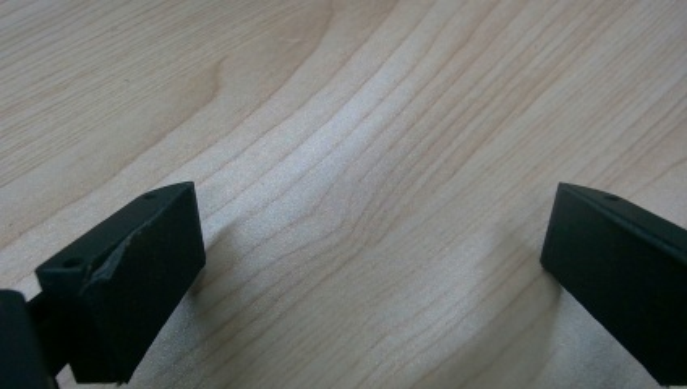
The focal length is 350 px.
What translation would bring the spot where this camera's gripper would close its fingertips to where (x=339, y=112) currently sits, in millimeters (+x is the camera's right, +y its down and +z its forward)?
(-11, -25, -33)

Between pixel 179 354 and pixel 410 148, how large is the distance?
5.9cm

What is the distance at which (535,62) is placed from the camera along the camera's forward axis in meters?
0.087

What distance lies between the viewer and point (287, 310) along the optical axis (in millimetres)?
63

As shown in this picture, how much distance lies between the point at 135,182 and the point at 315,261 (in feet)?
0.133

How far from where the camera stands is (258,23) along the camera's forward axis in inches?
3.55

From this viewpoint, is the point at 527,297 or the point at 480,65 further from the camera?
the point at 480,65

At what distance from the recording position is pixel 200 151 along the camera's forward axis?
7.5 centimetres

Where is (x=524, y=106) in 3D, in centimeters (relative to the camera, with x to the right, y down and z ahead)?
(4.3, -2.1, 8.2)

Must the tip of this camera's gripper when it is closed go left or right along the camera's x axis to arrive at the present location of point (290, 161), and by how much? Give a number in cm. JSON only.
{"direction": "left", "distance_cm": 2.2}

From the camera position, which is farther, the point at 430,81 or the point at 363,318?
the point at 430,81

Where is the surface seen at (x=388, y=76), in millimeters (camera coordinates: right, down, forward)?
(11, -28, 84)

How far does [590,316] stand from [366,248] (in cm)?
4.3

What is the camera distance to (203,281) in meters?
0.065

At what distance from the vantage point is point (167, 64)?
0.276 ft

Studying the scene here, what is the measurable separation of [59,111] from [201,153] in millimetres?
35

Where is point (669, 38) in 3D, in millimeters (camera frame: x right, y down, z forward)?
(85, -40, 91)

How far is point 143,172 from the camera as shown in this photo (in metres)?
0.073

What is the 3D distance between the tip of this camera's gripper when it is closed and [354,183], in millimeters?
41

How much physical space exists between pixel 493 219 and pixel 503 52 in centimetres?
4.5

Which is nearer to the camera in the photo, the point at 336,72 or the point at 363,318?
the point at 363,318

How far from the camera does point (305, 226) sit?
0.227 feet

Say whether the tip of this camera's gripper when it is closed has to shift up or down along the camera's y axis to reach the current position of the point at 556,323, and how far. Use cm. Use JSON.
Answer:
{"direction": "down", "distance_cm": 1.7}

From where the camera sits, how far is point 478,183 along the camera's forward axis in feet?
0.242

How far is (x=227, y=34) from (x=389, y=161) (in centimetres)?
5.3
